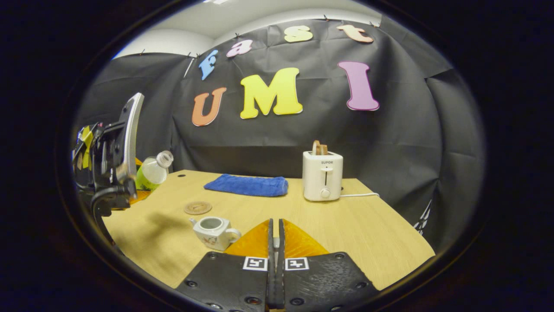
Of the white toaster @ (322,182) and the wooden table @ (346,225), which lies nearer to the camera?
The wooden table sits closer.
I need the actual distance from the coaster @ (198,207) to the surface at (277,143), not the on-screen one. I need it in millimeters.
roughly 474 mm
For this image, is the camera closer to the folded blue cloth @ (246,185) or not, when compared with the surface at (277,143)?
yes
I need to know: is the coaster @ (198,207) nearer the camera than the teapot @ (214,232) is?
no
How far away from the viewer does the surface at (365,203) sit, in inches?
Around 14.0 in.
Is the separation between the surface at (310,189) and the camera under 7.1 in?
no
